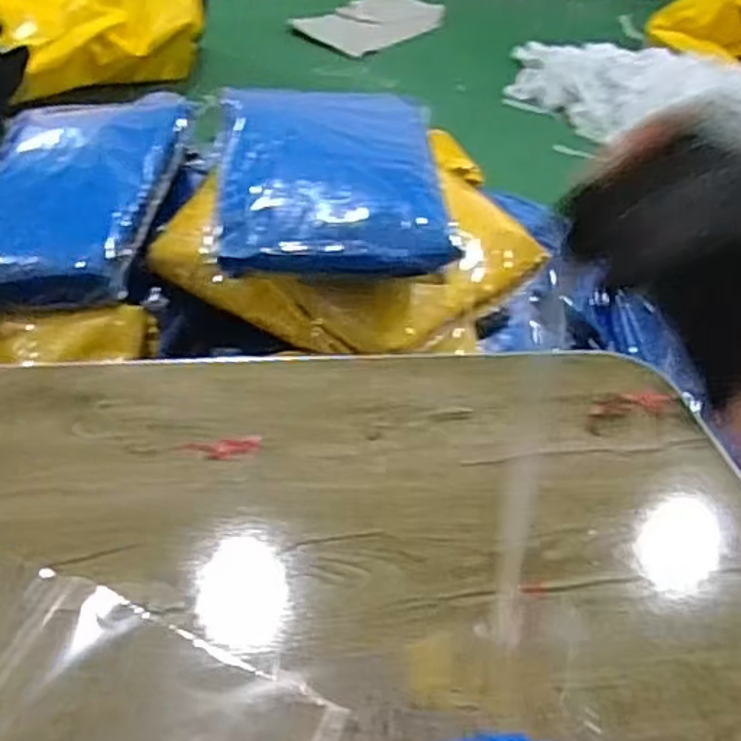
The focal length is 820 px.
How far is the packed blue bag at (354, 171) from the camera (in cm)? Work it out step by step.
Edges: (215, 249), (461, 250)
Real size ≈ 26.0 cm
Apparent size = √((461 − 215)² + (250 − 249)²) = 246 px
Distance from the camera = focal length × real size / apparent size = 820 × 26.0 / 246 = 86.7 cm
